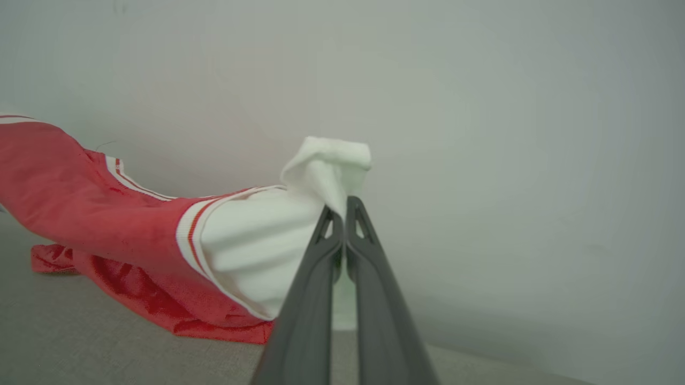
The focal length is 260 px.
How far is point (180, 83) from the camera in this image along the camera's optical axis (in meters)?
0.282

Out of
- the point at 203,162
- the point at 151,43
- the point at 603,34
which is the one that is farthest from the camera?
the point at 203,162

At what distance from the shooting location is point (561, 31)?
19.7 cm

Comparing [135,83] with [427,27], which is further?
[135,83]

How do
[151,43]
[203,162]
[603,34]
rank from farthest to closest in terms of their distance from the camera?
[203,162] > [151,43] > [603,34]

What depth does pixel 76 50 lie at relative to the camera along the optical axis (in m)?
0.287

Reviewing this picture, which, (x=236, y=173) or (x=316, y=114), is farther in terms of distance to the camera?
(x=236, y=173)

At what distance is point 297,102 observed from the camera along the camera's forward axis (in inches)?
10.56

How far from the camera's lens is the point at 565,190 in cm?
26.3

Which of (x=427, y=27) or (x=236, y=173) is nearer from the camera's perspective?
(x=427, y=27)

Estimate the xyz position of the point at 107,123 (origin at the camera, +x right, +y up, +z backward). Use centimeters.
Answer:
(-30.6, 8.7, -33.2)

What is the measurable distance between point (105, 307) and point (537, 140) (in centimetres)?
45.4

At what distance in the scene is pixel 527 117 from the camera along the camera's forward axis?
235mm

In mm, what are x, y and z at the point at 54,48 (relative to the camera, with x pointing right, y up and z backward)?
(-345, 171, -291)

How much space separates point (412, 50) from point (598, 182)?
229mm

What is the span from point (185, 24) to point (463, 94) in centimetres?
27.4

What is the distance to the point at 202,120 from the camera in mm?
301

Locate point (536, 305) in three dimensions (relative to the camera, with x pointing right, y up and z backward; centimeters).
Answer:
(27.5, -16.2, -35.5)

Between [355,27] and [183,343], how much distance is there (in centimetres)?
32.1

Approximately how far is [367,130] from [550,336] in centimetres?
42.4

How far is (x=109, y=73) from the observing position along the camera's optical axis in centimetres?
29.3

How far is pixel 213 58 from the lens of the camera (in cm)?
26.1

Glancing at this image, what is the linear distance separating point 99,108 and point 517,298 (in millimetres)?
612
